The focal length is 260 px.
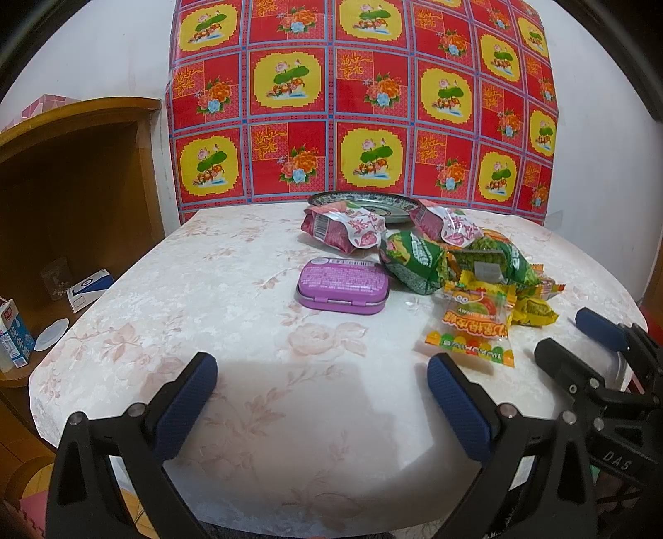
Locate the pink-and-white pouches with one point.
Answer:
[343,226]

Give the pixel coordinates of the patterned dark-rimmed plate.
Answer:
(362, 201)

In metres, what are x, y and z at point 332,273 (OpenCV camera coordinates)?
(0.007, -0.006, 0.164)

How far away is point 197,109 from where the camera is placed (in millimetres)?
330

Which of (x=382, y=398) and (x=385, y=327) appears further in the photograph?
(x=385, y=327)

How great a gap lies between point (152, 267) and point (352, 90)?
1.313 feet

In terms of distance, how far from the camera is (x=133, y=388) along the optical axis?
9.4cm

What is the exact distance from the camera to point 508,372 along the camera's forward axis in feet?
0.34

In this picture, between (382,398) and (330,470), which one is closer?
(330,470)

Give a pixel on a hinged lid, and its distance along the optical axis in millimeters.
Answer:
(343,285), 152 millimeters

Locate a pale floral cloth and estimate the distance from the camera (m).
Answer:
(231, 291), 0.175 m

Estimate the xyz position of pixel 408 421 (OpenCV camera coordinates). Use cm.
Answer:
(3.6, 5.7, 9.0)

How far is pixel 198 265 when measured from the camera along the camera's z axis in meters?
0.21

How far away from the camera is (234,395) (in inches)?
3.93

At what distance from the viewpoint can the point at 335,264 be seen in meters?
0.17

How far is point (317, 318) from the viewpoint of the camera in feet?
0.49

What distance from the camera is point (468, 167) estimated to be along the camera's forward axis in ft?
1.34

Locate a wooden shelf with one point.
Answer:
[71,187]

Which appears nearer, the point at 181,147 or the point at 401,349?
the point at 401,349

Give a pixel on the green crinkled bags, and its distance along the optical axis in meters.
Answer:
(413, 259), 0.155 meters

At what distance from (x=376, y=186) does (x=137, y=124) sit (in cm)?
45.8

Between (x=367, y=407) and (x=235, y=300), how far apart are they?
0.11m

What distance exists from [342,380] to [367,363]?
1.7 centimetres
